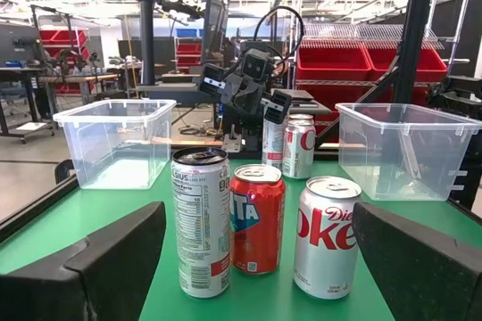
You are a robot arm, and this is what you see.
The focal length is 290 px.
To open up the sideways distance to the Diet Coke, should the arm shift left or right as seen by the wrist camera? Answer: left
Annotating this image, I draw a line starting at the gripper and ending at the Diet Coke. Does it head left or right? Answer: right
